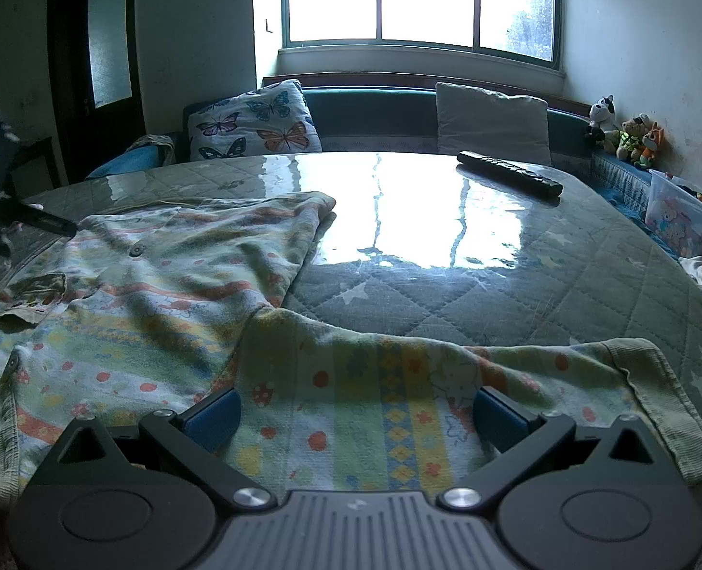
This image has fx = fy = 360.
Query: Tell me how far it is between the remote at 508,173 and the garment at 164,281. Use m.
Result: Estimated: 0.431m.
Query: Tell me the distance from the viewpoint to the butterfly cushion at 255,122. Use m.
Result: The depth is 1.539m.
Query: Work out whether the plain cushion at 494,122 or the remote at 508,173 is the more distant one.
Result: It's the plain cushion.
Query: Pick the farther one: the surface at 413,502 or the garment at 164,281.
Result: The garment at 164,281 is more distant.
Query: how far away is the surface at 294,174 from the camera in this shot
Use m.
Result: 0.458m from the camera.
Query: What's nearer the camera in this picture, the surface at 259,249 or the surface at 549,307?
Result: That would be the surface at 549,307.
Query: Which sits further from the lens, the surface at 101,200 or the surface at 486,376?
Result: I'd go with the surface at 101,200.
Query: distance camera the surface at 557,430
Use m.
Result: Its depth is about 0.074m.
